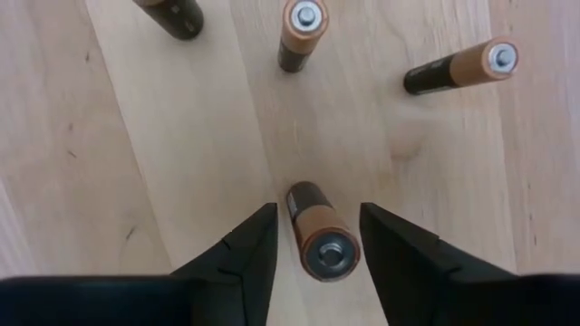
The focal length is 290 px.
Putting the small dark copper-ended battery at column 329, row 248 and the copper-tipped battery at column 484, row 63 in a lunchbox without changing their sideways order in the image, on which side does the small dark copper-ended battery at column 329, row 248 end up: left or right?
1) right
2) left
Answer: 2
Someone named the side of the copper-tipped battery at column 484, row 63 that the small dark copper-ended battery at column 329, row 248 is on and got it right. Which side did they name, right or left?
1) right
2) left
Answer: 2
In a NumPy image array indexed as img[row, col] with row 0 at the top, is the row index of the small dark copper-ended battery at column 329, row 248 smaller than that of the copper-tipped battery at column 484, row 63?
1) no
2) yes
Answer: 1
